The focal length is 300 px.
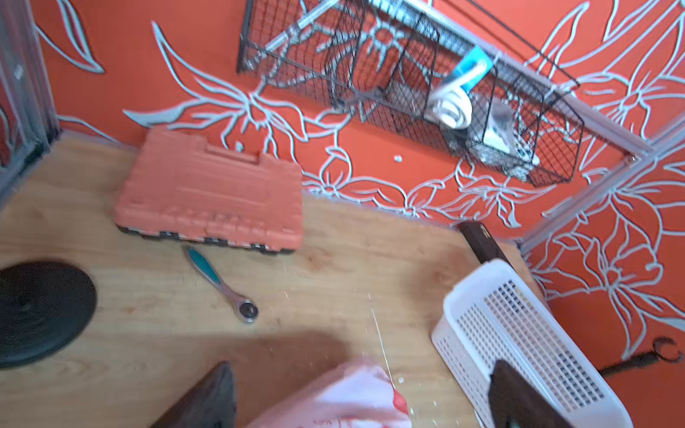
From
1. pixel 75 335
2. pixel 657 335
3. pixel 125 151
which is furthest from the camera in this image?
pixel 657 335

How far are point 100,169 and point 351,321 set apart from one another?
0.473 m

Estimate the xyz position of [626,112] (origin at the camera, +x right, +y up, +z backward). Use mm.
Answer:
(632, 212, -609)

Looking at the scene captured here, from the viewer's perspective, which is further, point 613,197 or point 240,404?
point 613,197

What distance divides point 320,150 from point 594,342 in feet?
2.760

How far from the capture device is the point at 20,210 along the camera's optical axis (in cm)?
42.6

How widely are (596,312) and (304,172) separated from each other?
828 mm

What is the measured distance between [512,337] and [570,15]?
1.930 ft

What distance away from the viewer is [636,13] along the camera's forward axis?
1.524 feet

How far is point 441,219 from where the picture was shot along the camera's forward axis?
2.684 ft

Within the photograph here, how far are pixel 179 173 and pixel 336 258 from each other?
0.993ft

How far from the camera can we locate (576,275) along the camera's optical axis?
0.803 metres

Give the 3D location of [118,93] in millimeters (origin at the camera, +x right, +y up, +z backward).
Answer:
(-336, 171, -467)

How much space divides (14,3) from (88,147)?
0.642ft

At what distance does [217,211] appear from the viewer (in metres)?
0.476

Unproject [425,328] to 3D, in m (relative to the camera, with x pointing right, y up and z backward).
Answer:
(0.165, -0.211, -0.576)

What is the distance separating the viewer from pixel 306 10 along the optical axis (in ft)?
1.339

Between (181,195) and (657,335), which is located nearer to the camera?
(181,195)

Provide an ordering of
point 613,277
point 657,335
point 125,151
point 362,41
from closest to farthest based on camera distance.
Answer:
point 362,41, point 125,151, point 657,335, point 613,277

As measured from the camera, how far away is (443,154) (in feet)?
2.144

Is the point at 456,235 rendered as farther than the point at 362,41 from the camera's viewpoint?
Yes

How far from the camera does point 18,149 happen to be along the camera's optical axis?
1.570ft

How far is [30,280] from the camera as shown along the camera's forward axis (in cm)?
37.2
